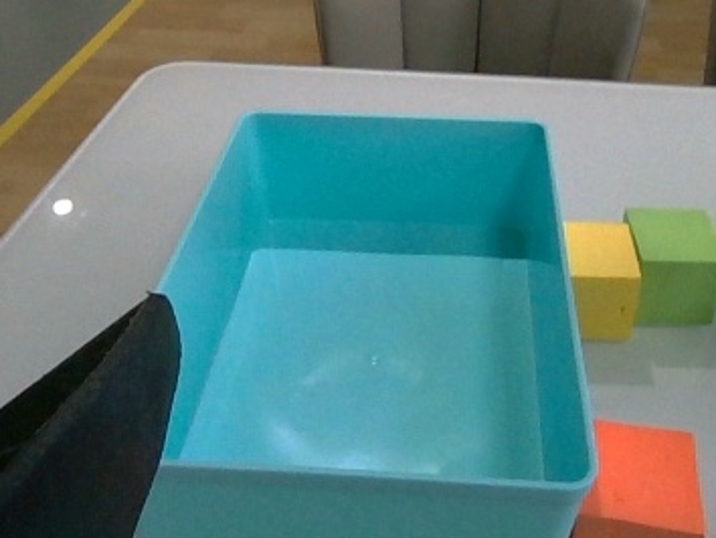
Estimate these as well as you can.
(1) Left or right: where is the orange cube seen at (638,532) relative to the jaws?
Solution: right
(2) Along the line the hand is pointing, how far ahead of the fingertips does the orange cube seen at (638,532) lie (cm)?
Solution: 17.0
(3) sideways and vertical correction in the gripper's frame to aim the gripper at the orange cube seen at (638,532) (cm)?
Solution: right by 9.8; down by 28.4
